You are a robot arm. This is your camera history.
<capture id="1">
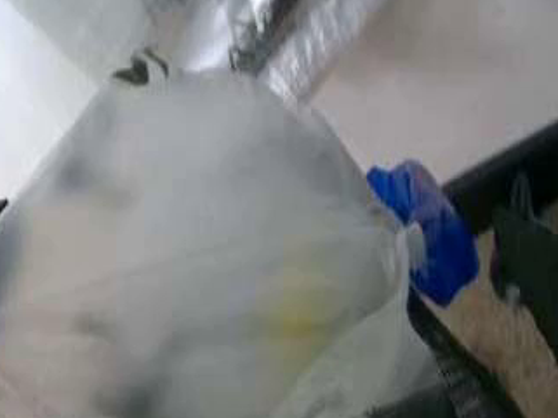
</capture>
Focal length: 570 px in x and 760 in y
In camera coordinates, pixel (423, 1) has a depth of 39.0 cm.
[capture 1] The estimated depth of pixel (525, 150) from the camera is 44.4 cm.
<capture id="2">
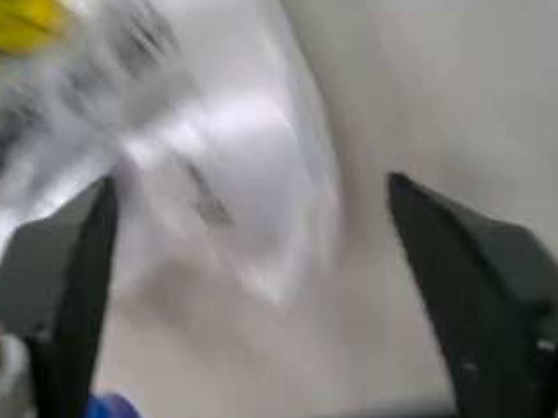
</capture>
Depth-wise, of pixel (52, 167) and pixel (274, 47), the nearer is pixel (274, 47).
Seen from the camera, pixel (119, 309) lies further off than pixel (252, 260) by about 16.2 cm.
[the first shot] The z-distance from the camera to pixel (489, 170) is 46.3 cm.
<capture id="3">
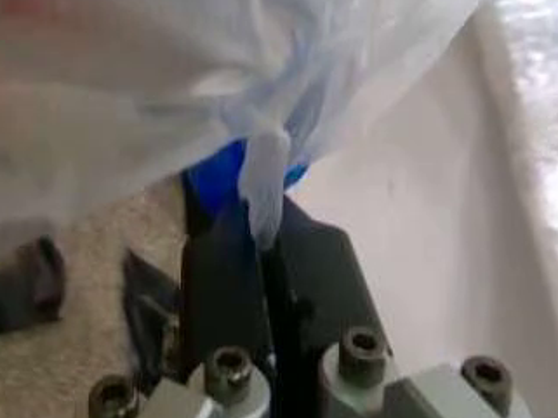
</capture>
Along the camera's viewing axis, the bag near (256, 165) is 12.4 cm out.
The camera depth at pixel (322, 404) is 9.4 cm.
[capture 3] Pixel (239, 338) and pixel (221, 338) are 0.3 cm apart.
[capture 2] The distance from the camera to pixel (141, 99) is 30.0 cm.
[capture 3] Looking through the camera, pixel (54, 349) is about 25.9 cm away.
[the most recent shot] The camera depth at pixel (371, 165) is 32.7 cm.
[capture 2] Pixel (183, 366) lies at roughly 45.2 cm from the camera.
